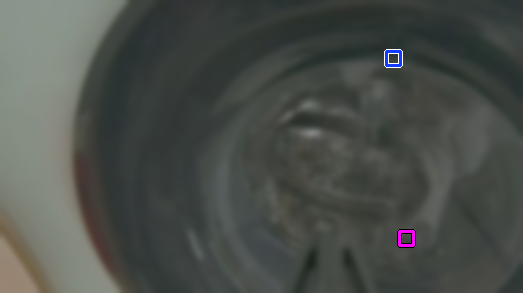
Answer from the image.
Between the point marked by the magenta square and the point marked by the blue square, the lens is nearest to the point marked by the blue square.
